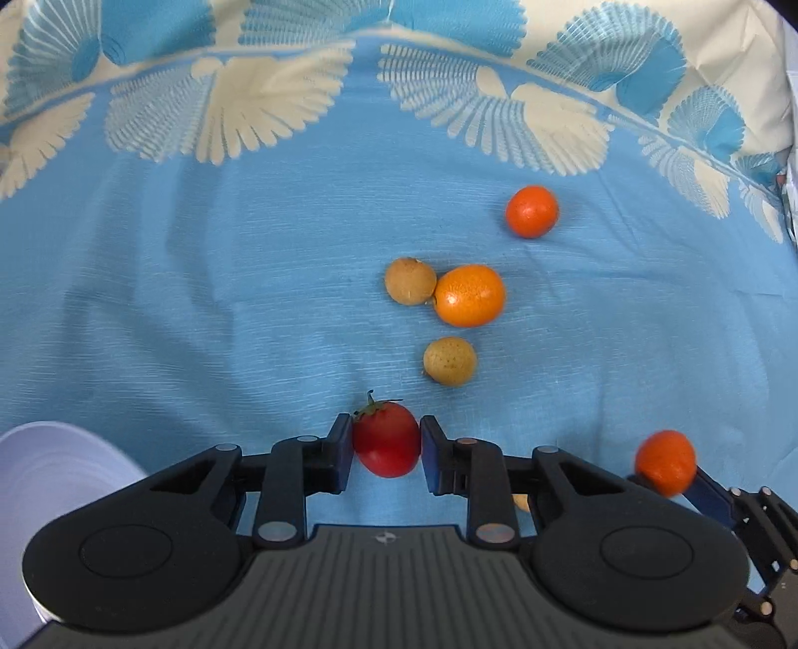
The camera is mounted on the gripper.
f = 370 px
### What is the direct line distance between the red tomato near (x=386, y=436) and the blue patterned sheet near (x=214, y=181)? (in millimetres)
approx 196 mm

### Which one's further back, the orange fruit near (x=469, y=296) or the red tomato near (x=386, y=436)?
The orange fruit is more distant.

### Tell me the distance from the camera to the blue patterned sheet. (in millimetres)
213 mm from the camera.

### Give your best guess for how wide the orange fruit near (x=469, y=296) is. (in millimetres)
My estimate is 39 mm.

